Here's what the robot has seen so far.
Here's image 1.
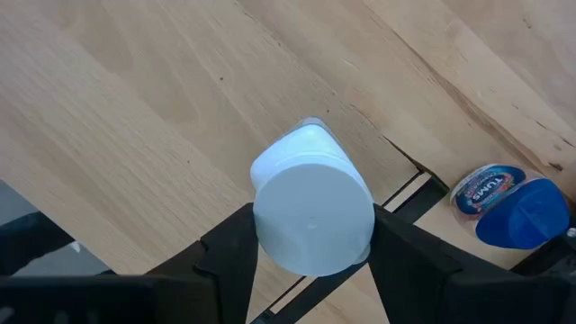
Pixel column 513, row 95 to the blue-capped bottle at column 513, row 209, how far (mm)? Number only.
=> 127
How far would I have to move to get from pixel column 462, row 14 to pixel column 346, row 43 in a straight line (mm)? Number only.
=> 111
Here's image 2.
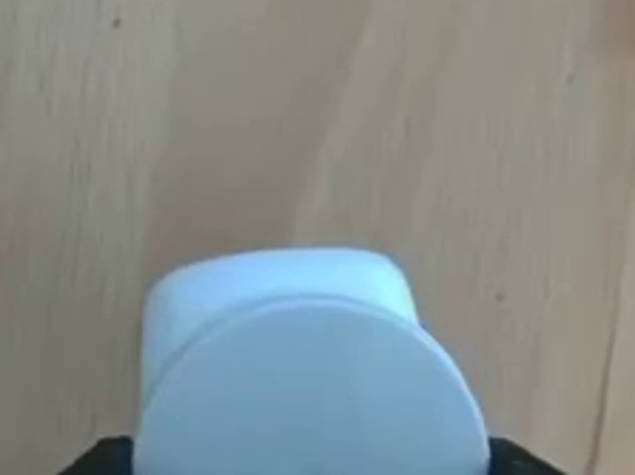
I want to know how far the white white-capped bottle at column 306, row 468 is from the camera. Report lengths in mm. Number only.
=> 94
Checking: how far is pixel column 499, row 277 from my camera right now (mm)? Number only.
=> 338
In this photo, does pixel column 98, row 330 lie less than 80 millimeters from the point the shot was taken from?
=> No
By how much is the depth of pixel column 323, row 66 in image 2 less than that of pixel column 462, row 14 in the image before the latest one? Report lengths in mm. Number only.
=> 94
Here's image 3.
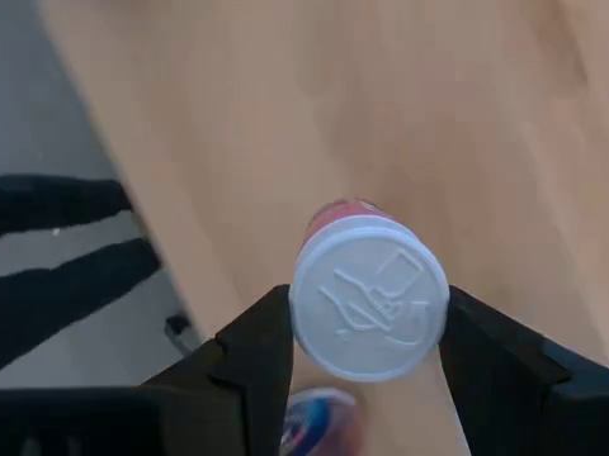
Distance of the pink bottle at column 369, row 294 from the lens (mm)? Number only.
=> 96
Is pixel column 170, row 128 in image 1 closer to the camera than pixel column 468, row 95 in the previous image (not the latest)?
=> Yes
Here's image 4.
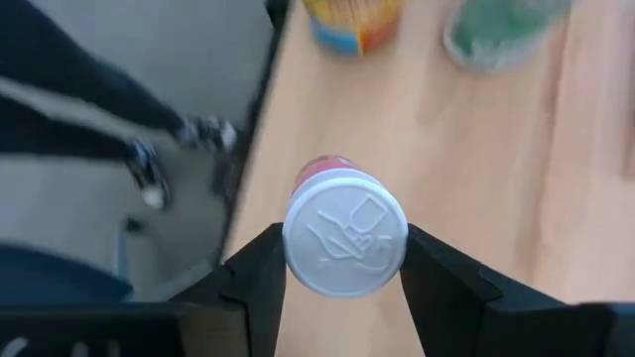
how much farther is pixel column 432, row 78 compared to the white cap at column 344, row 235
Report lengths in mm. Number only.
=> 142
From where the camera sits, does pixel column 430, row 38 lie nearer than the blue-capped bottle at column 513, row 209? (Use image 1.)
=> No
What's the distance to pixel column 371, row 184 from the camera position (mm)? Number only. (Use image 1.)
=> 169
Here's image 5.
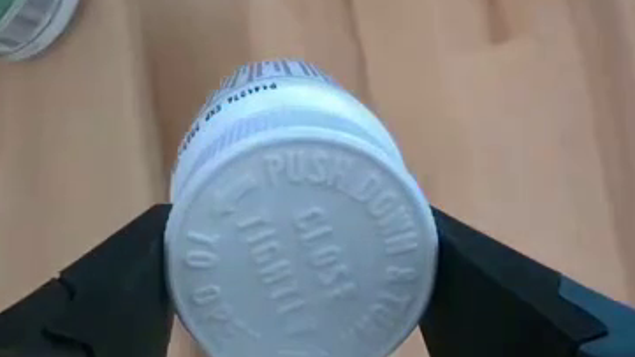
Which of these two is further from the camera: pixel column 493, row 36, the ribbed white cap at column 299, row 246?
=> pixel column 493, row 36
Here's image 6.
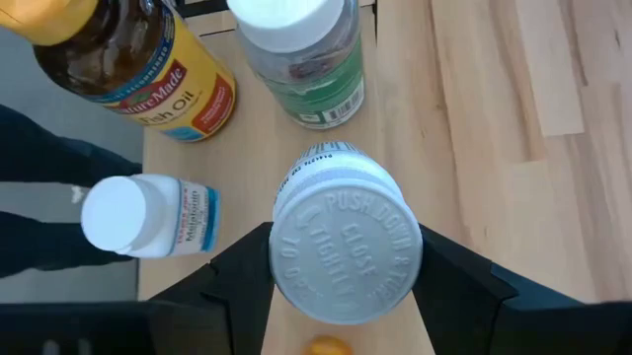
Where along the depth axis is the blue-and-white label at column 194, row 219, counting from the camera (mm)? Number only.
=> 204
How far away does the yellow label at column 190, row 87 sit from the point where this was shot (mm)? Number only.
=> 193
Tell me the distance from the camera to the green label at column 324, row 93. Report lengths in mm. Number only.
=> 175
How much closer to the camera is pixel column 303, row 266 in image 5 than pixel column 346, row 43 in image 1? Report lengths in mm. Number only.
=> 203
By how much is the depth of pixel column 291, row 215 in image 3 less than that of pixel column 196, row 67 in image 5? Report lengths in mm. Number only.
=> 137
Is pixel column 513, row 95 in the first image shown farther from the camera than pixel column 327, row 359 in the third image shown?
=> Yes
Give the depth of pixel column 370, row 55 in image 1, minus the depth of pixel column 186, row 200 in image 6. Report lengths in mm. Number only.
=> 95
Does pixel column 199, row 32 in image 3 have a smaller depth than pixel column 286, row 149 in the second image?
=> No
